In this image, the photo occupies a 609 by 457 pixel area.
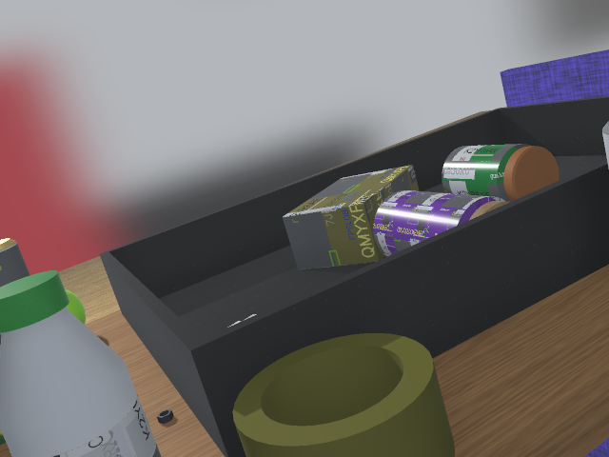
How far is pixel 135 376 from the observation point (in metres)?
0.530

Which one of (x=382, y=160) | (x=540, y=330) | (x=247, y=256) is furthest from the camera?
(x=382, y=160)

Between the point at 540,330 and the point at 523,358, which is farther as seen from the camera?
the point at 540,330

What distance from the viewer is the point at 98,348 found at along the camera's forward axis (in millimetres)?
253

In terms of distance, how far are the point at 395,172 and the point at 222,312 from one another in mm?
260

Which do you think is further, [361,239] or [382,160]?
[382,160]

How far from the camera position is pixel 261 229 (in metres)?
0.774

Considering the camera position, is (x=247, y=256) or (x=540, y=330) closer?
(x=540, y=330)

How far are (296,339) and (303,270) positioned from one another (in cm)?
30.3

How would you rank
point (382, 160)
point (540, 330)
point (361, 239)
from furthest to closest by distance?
point (382, 160) > point (361, 239) > point (540, 330)

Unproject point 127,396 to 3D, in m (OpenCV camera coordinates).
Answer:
(-0.072, 0.069, 0.255)

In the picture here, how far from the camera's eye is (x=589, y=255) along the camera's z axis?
1.536 ft

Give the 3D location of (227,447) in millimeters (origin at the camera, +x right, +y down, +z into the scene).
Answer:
(-44, 125, 359)

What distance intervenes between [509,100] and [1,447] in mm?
873

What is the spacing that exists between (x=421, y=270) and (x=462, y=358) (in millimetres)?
63

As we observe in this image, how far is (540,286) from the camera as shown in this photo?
45.0 centimetres

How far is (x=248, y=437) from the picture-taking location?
0.293 m

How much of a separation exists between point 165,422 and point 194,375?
9.1 cm

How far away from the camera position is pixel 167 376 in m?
0.505

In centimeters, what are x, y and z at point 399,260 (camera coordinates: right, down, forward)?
(6.0, 2.0, 39.6)

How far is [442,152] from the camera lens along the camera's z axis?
0.879 m

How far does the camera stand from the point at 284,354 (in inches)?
14.51

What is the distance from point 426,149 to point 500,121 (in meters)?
0.137
